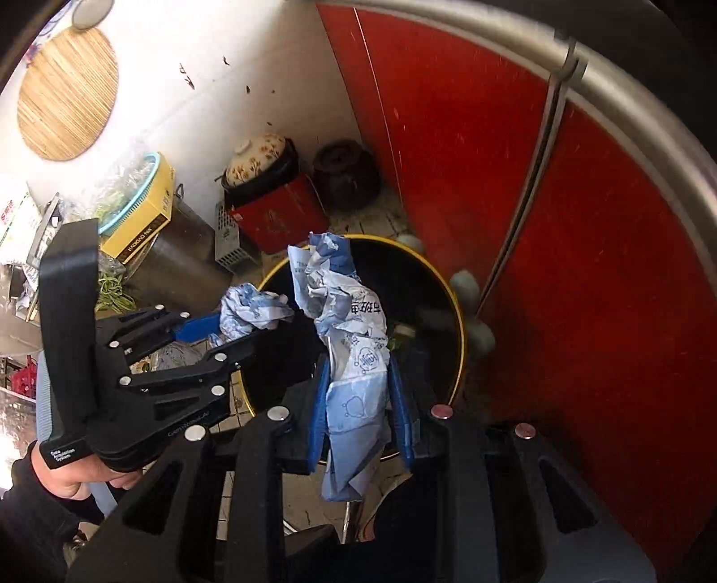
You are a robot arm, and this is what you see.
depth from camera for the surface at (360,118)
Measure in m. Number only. 0.736
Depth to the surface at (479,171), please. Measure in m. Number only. 0.232
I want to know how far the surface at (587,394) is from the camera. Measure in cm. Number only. 16.2
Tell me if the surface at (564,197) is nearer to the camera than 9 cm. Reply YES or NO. NO.
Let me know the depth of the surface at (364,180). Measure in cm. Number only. 81.7
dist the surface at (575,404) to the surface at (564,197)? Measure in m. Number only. 0.188
